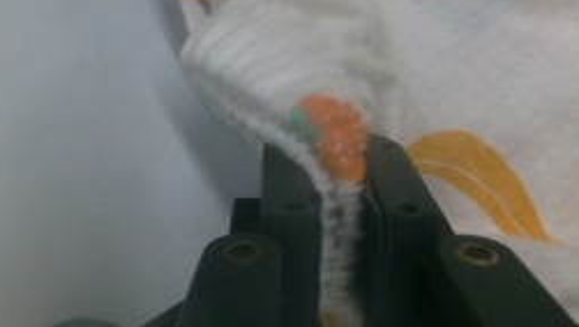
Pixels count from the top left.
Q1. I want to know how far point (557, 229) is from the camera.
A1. The camera sees point (557, 229) at a depth of 0.096 metres.

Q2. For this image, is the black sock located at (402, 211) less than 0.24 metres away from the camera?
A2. I don't see any black sock in this image.

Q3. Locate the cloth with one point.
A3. (510, 74)

